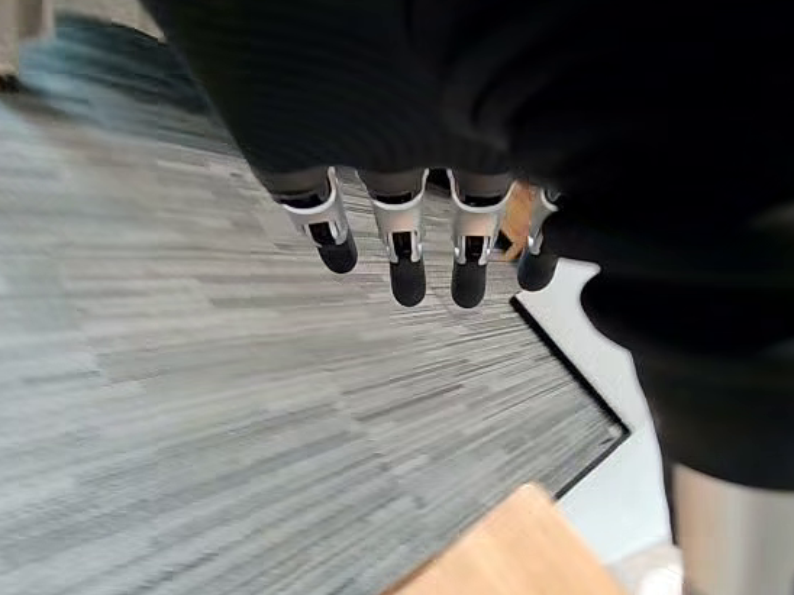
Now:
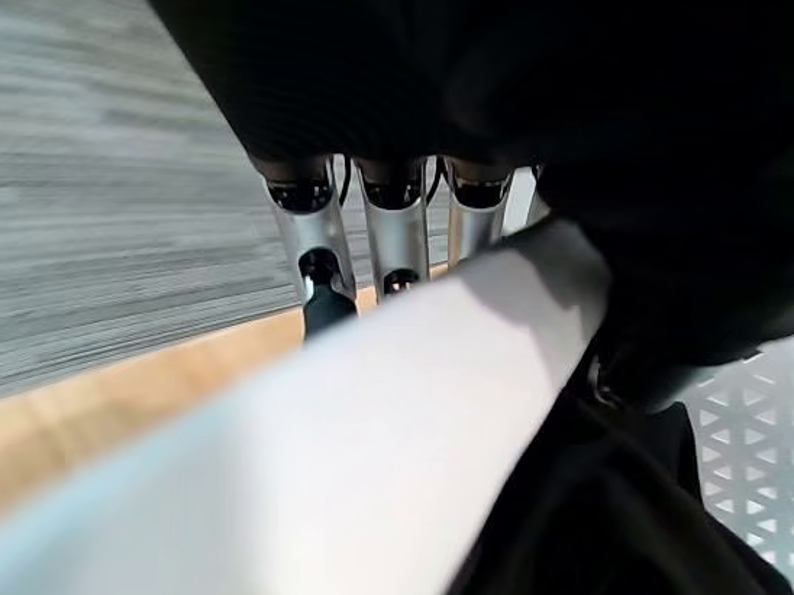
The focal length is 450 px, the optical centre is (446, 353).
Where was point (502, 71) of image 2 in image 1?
on the gripper
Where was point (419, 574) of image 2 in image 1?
out of view
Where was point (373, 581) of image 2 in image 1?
out of view
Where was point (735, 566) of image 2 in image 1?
out of view
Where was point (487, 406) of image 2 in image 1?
out of view
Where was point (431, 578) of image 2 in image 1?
out of view
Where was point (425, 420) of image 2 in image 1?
out of view
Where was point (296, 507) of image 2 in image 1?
out of view
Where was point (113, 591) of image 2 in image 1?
out of view
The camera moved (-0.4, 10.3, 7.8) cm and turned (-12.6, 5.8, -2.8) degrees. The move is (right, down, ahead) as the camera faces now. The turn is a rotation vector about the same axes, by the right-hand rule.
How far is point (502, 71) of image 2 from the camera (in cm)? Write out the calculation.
Match in image 1: it moves with the camera, so can't triangulate
Estimated depth ≈ 5.2 cm
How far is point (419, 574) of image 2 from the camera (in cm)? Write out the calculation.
Match in image 1: out of view, so can't triangulate
Estimated depth ≈ 6.1 cm
